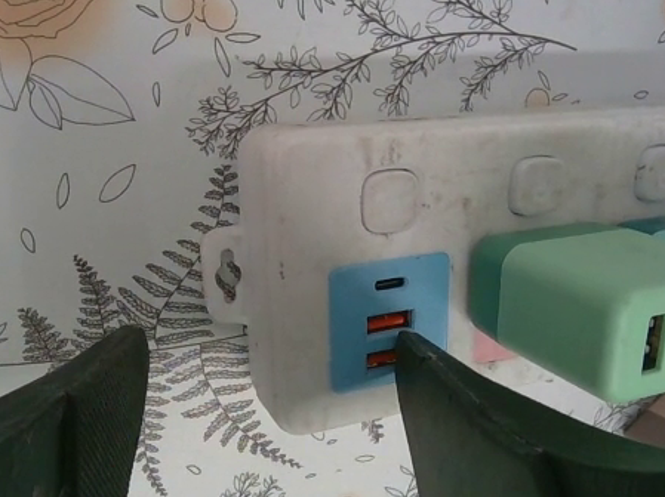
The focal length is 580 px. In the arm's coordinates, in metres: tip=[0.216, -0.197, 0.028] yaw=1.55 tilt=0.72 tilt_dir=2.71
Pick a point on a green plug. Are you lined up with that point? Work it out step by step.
Green plug: at (625, 311)
Spot straight below the gripper: (268, 340)
Error right in the image: about 0.052 m
Error up in the image: about 0.018 m
Image right, in the arm's axes = (cos(yaw), sin(yaw)) = (cos(1.55), sin(1.55)) = (0.021, 1.000)
Image up, in the arm's axes = (-sin(yaw), cos(yaw)) = (-1.000, 0.021)
Move = error right * image right + error up * image up = 0.052 * (0.021, 1.000) + 0.018 * (-1.000, 0.021) = (-0.017, 0.052) m
Target = tip + move = (0.216, -0.197) + (-0.017, 0.052) = (0.199, -0.145) m
Distance to move = sqrt((-0.017)^2 + 0.052^2) = 0.055 m
Lined up (within 0.02 m)? 0.055 >= 0.02, so no
